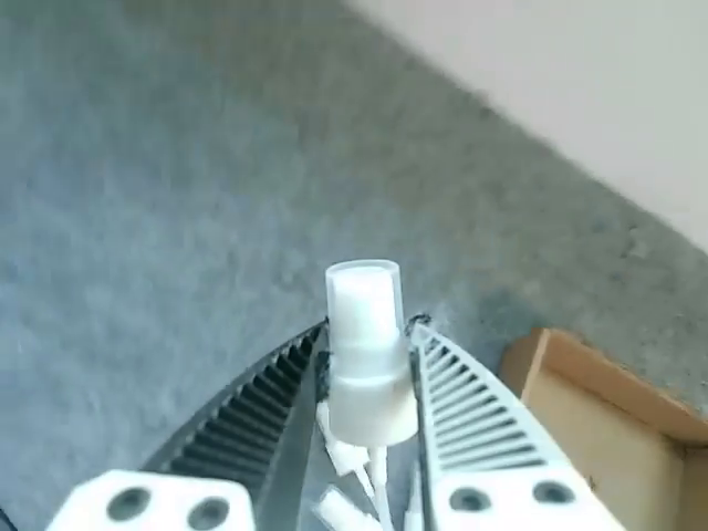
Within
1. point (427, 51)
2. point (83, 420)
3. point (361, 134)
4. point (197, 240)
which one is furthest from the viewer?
point (427, 51)

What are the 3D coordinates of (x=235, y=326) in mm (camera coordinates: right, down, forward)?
(-68, 36, 285)

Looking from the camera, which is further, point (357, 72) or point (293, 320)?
point (357, 72)

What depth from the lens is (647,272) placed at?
372mm

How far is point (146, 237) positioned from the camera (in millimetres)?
288

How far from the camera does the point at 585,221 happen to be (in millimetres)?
371

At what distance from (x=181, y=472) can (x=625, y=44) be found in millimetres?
338

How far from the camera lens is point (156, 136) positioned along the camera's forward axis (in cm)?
30.6

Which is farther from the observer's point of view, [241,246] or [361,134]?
[361,134]

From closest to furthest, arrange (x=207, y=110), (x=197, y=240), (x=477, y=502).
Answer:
(x=477, y=502), (x=197, y=240), (x=207, y=110)

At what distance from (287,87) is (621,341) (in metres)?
0.29

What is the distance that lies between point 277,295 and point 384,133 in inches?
5.47

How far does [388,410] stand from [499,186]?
10.51 inches

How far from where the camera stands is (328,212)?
0.32m

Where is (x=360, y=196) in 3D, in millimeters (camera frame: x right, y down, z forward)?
(4, -45, 330)

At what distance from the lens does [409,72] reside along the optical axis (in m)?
0.37

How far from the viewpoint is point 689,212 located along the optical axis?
1.256 ft

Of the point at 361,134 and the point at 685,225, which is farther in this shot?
the point at 685,225

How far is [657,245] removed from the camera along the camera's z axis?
382 millimetres

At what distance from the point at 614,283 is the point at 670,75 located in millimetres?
141

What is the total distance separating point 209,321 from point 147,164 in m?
0.10

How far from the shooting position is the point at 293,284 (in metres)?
0.30

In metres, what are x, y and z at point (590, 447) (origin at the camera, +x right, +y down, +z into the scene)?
(0.149, 0.115, 0.315)
